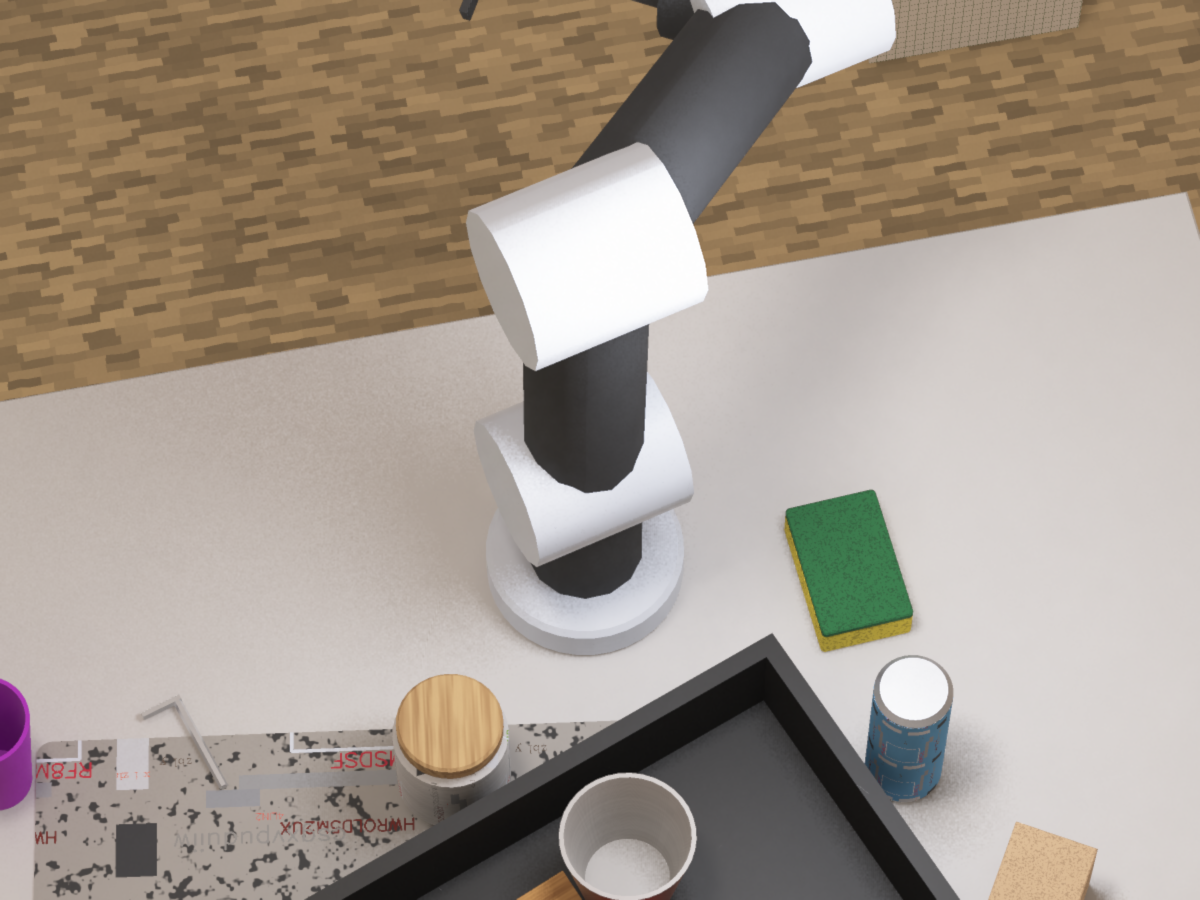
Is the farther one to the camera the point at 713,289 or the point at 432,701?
the point at 713,289

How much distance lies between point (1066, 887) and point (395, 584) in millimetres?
524

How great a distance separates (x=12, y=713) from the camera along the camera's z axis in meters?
3.044

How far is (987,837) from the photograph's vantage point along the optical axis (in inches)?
120.80

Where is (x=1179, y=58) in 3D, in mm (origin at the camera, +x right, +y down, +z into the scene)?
(550, -372, 4265)

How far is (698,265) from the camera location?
2.725 m

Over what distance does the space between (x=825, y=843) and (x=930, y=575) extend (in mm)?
219

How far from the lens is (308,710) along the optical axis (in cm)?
311.4

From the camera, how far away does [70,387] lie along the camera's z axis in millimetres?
4108

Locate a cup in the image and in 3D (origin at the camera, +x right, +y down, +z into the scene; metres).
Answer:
[627,838], at (0.019, 0.265, 3.060)

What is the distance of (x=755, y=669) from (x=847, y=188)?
121.8cm

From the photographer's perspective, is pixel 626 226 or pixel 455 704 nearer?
pixel 626 226

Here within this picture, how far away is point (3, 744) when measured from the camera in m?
3.090

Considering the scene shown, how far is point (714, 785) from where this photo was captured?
3083mm

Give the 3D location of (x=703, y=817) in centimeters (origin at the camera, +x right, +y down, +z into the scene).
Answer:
(7.1, 25.1, 307.2)

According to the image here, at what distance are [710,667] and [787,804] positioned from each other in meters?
0.117

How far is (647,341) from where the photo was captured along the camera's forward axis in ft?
9.310

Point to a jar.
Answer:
(449, 746)
